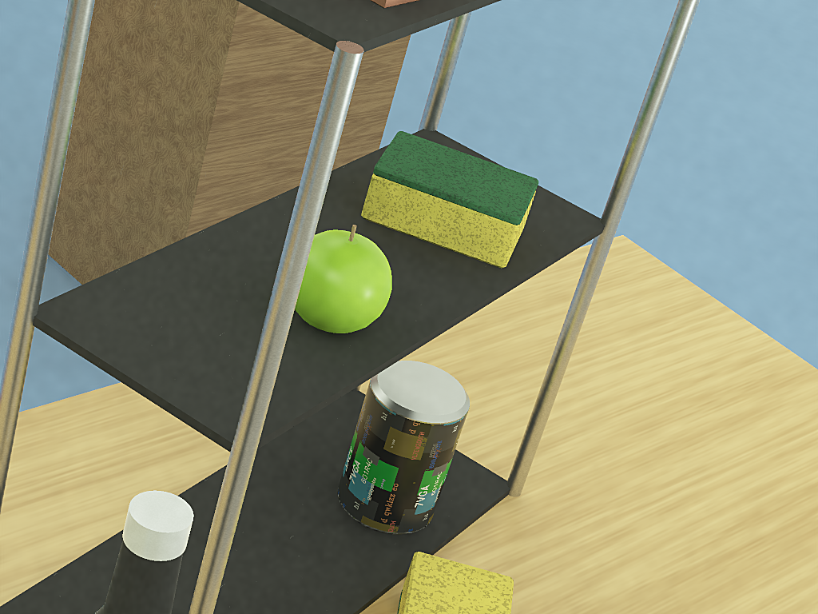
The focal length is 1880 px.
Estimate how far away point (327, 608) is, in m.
1.295
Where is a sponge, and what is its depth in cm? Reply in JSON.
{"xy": [450, 198], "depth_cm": 123.9}
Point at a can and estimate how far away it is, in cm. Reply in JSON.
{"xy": [403, 447], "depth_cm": 133.7}
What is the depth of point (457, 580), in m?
1.302
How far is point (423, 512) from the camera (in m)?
1.378
